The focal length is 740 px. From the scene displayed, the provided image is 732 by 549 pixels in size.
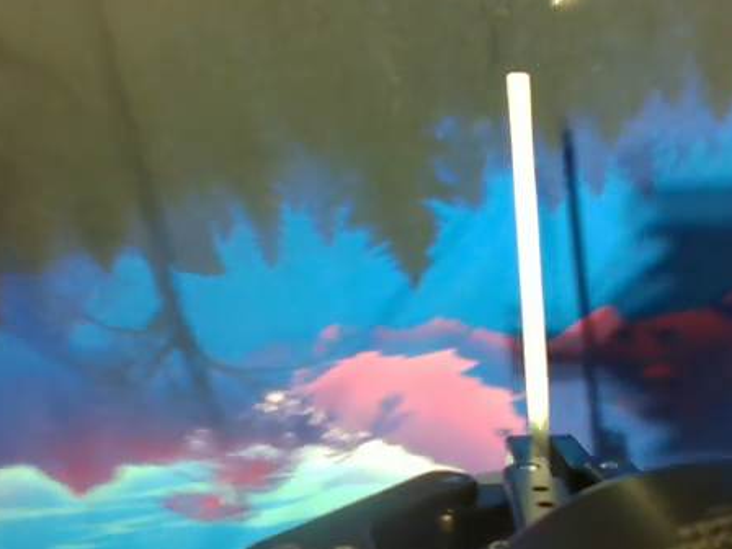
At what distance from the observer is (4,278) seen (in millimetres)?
495

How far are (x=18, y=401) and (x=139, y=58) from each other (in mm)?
249

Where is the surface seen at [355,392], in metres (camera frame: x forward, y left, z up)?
(0.449, 0.006, -0.072)

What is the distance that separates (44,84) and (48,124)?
24 millimetres

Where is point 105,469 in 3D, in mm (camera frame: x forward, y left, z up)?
(516, 176, -132)

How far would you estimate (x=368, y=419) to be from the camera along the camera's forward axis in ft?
1.479

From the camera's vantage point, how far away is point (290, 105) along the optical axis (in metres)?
0.416

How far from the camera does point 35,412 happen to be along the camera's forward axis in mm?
518

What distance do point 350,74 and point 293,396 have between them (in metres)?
0.196

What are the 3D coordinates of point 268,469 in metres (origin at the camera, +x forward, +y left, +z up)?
(0.479, 0.062, -0.125)

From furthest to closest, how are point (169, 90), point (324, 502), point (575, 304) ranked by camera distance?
point (324, 502)
point (169, 90)
point (575, 304)

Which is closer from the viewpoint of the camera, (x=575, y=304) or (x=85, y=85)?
(x=575, y=304)

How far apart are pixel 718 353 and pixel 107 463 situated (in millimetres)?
394

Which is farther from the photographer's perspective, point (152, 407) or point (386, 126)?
point (152, 407)

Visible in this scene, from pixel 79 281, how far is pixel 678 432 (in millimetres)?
372

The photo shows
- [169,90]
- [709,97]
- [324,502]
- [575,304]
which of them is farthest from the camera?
[324,502]

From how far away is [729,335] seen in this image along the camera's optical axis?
382 millimetres

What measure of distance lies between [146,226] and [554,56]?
25.7 centimetres

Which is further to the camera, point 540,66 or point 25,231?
point 25,231

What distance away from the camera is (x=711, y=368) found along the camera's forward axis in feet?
1.275

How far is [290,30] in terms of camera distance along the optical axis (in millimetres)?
406

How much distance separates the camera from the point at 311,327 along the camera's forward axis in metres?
0.446

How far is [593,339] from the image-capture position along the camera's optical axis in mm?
401
